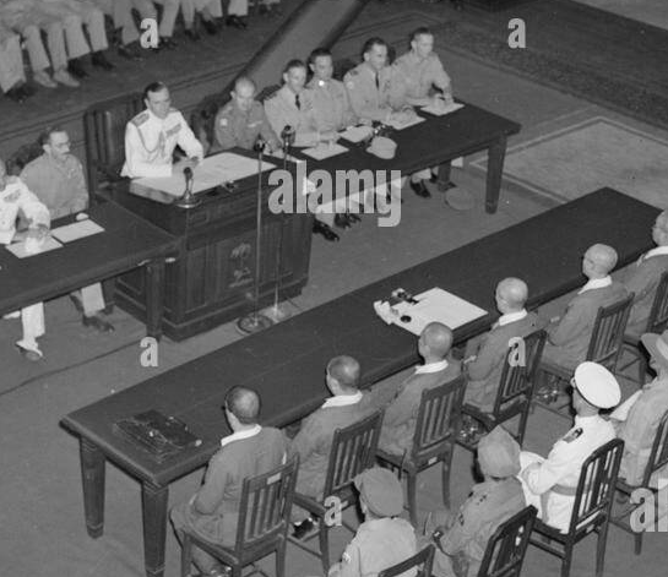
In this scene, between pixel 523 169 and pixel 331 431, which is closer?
pixel 331 431

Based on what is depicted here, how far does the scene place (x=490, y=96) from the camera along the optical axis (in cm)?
1465

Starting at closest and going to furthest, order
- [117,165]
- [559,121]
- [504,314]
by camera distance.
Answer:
[504,314] < [117,165] < [559,121]

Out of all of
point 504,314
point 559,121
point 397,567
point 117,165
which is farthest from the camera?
point 559,121

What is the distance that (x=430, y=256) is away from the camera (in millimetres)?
11810

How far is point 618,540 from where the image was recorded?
908cm

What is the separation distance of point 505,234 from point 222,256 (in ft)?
5.89

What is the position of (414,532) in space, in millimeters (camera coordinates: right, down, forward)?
(390, 1174, 8177)

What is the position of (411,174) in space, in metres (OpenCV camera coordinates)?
(0.53, -0.79, 11.66)

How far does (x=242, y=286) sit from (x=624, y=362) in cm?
254

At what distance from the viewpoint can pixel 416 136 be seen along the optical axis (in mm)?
11706

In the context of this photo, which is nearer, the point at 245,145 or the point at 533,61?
the point at 245,145

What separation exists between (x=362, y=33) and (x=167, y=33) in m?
1.85

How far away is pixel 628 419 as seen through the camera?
8.74 m

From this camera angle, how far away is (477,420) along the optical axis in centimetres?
944

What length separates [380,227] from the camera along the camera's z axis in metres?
12.2

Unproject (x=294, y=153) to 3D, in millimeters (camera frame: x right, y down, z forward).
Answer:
(-262, -902, 11295)

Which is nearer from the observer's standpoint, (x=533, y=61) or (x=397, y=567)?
(x=397, y=567)

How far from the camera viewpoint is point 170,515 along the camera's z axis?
8.41 metres

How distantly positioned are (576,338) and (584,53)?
645 centimetres

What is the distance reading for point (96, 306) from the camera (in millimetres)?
10662

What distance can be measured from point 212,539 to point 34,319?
270cm

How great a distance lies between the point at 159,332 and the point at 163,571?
94.0 inches
